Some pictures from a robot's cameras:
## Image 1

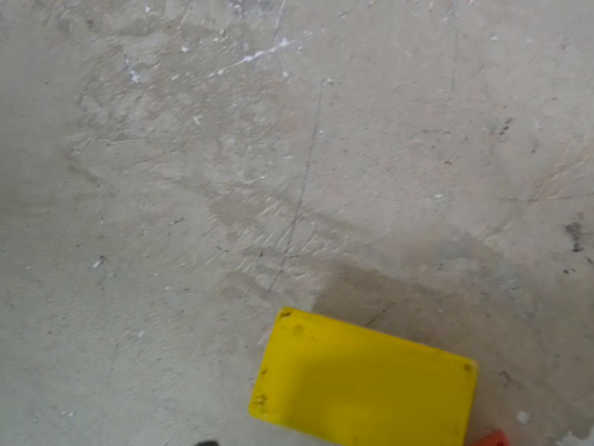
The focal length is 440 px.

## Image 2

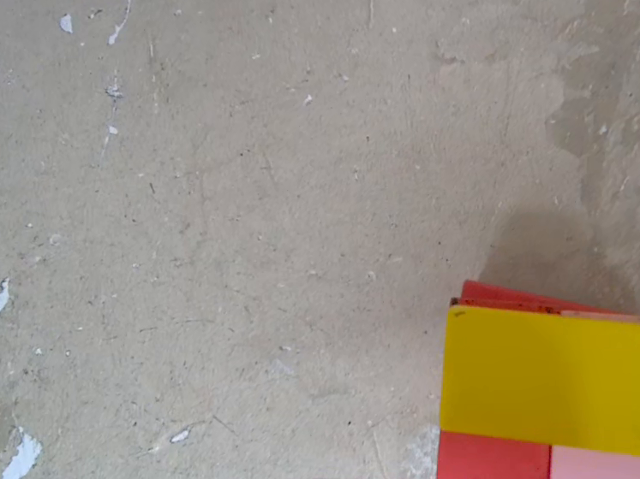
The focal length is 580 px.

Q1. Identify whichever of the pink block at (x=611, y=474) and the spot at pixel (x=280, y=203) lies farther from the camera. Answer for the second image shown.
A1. the spot at pixel (x=280, y=203)

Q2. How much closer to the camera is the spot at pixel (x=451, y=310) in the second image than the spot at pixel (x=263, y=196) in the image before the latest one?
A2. 0.040 m

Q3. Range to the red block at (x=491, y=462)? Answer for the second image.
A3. 0.141 m

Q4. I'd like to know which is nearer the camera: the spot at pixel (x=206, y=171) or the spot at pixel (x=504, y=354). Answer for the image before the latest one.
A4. the spot at pixel (x=504, y=354)

